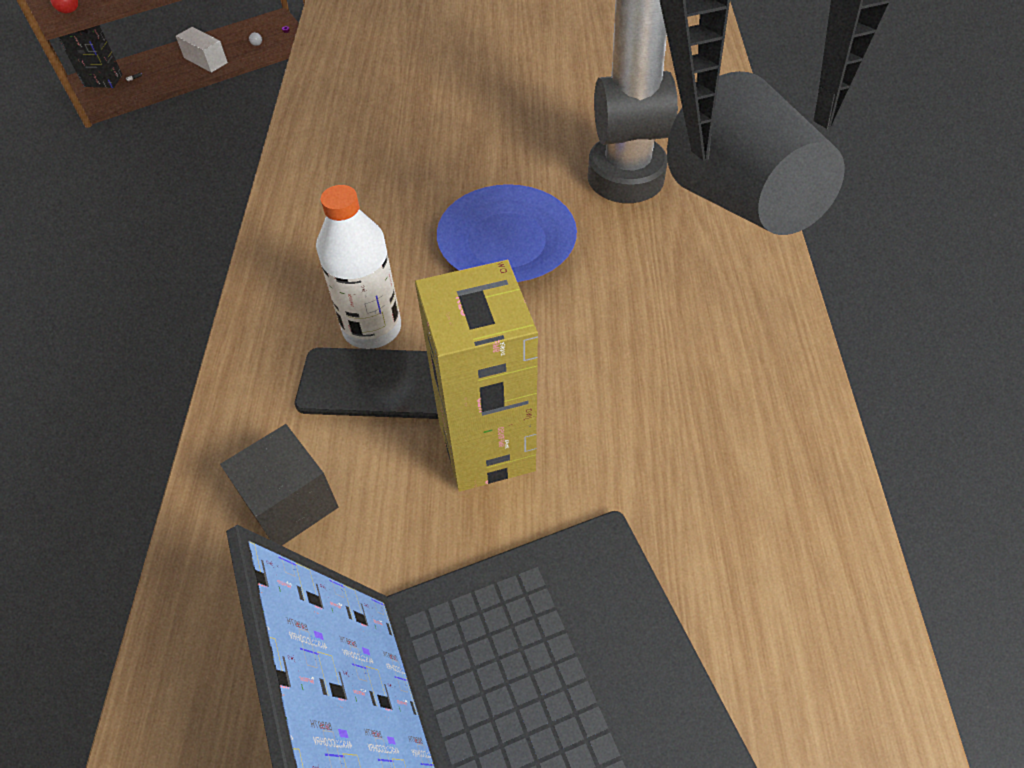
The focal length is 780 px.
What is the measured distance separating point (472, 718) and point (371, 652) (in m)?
0.091

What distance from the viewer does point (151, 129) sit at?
2165mm

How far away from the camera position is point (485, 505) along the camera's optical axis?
67.2 centimetres

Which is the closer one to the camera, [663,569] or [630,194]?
[663,569]

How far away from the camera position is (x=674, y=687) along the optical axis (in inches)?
22.45

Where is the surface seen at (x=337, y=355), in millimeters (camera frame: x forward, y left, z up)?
(760, 169, 28)

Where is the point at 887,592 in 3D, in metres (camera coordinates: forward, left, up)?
(0.621, -0.298, -0.166)

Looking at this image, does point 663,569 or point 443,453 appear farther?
point 443,453

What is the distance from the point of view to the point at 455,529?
65.9 cm

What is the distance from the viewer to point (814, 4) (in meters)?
2.477

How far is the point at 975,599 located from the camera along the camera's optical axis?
1353 millimetres

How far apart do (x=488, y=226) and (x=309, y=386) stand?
0.274 m

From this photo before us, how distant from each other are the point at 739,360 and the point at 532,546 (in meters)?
0.283

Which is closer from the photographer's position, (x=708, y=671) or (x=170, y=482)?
(x=708, y=671)

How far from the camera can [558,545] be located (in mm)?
636

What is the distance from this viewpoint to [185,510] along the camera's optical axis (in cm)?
67.4

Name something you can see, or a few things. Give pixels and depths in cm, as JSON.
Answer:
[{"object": "bottle", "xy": [357, 271], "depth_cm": 68.7}, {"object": "box", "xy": [482, 371], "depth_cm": 55.0}]

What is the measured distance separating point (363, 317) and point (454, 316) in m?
0.218
